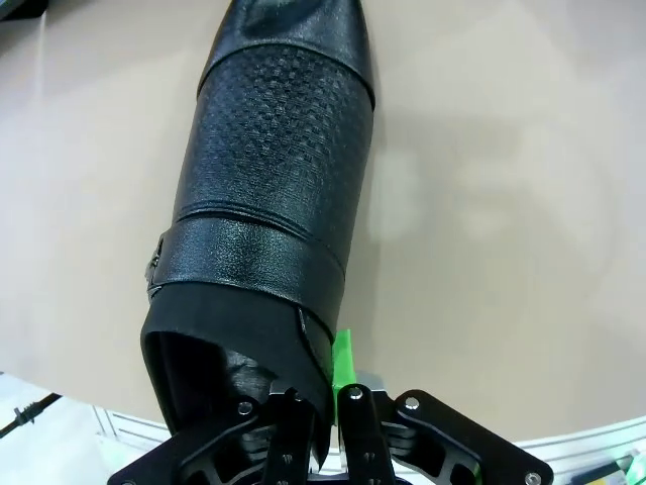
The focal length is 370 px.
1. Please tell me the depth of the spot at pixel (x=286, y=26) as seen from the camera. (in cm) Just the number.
13.2
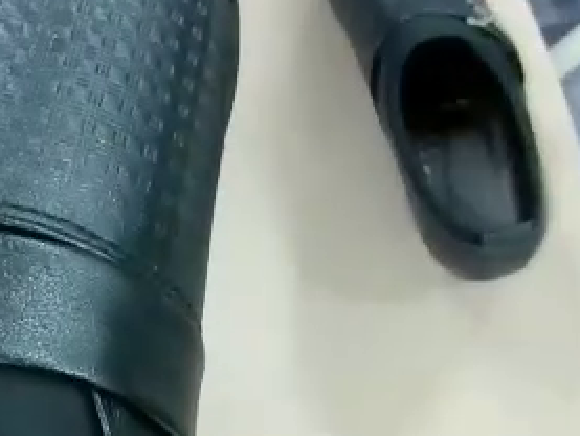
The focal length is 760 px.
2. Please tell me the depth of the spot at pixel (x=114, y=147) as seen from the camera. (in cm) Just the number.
11.6
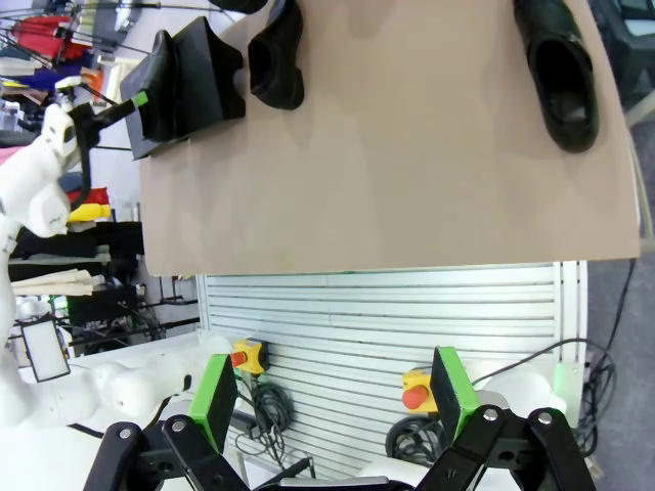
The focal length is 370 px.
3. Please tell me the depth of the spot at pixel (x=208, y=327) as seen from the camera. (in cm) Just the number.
112.4
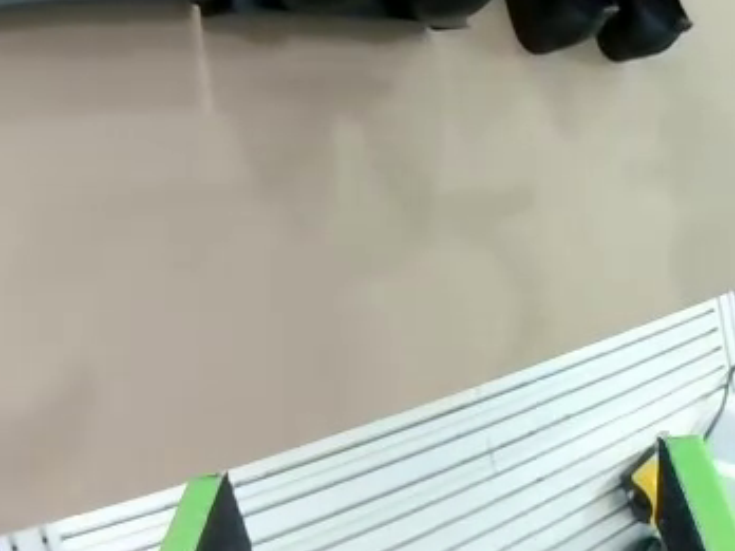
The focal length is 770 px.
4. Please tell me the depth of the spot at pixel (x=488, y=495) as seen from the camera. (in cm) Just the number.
84.6
